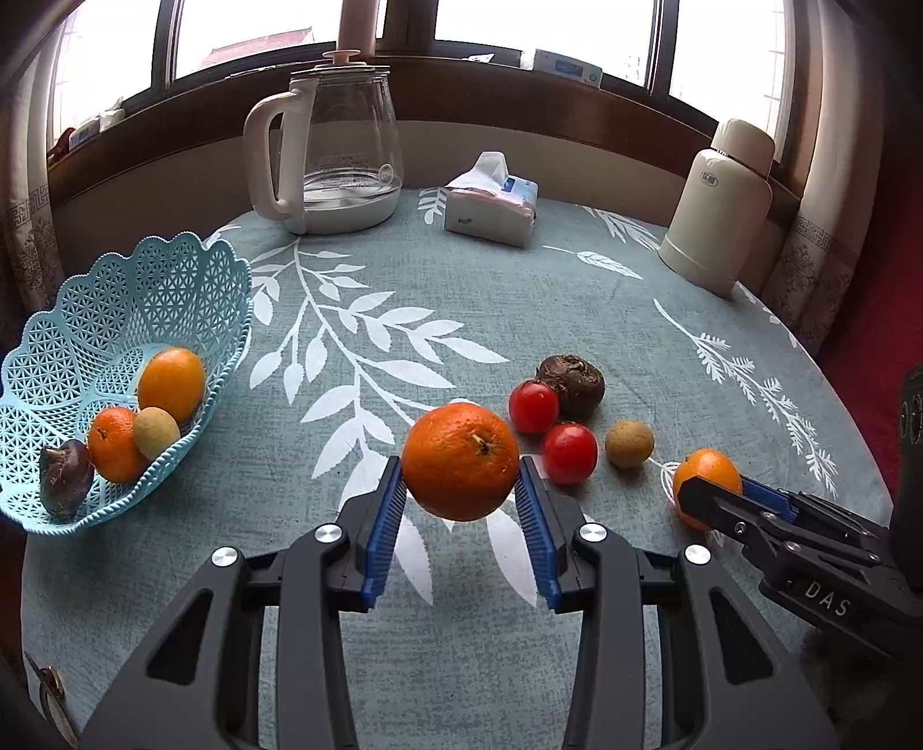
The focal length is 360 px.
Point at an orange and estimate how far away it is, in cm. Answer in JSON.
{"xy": [460, 459], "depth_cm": 10.2}
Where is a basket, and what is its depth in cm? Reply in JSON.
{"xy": [209, 285], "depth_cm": 19.0}
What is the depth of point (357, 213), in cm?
34.1
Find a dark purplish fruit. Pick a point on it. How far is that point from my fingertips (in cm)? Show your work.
Where the fingertips would meet: at (457, 470), depth: about 13.1 cm
Dark purplish fruit: at (578, 383), depth: about 19.1 cm
Forward = object depth - fingertip depth = 19.1 - 13.1 = 6.0 cm
Right of the fingertips: about 6.7 cm
Down from the fingertips: about -3.2 cm
Straight-line distance = sqrt(forward^2 + right^2 + down^2) = sqrt(6.0^2 + 6.7^2 + (-3.2)^2) = 9.5 cm
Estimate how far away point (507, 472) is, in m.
0.11
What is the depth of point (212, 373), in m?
0.17
